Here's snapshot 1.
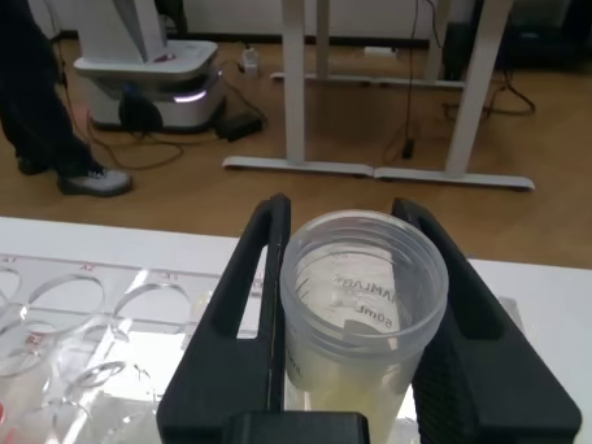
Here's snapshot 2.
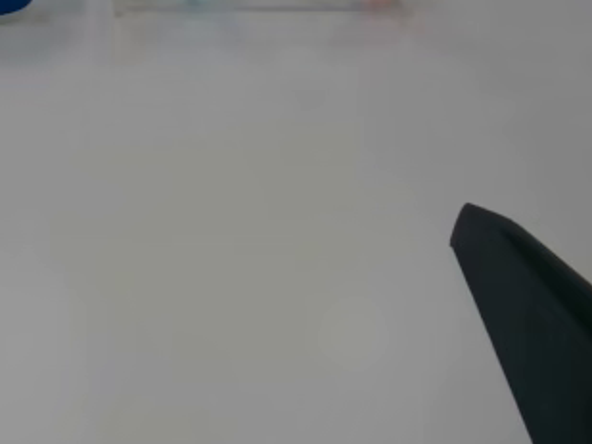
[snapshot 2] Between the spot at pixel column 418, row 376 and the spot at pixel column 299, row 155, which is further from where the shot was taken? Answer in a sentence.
The spot at pixel column 299, row 155 is the more distant one.
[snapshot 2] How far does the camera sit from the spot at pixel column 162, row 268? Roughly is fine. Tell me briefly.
Approximately 29 cm.
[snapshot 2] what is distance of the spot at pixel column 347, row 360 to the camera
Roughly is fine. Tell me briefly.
Somewhere near 27 cm.
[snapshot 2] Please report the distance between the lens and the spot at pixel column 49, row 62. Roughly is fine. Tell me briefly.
Maybe 41 cm.
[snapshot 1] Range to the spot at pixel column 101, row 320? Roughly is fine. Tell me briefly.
17 cm.
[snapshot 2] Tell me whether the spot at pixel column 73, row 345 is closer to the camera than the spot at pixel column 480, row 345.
yep
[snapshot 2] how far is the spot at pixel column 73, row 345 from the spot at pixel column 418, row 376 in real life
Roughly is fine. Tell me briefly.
Around 15 cm.
